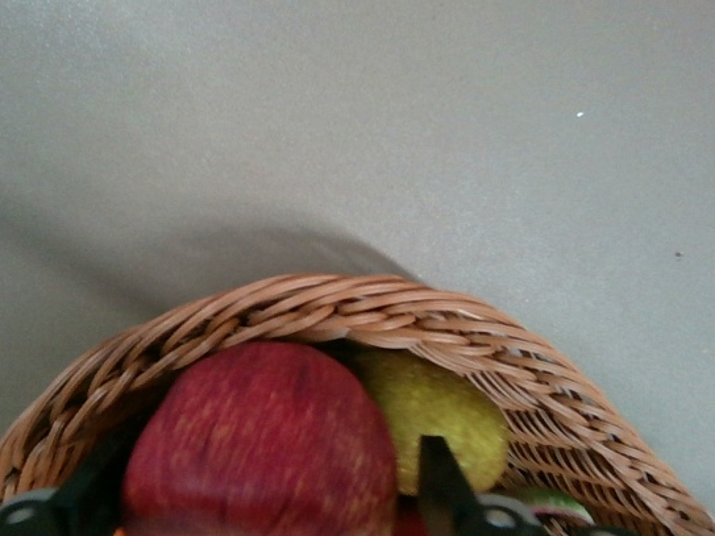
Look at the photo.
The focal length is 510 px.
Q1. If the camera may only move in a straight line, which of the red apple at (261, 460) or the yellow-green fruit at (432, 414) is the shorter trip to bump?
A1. the red apple

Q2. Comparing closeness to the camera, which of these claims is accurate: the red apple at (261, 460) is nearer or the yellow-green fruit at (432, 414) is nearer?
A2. the red apple is nearer

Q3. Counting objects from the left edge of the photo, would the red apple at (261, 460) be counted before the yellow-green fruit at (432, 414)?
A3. yes

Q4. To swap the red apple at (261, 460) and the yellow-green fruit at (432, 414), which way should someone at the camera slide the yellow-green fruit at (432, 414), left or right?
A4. left

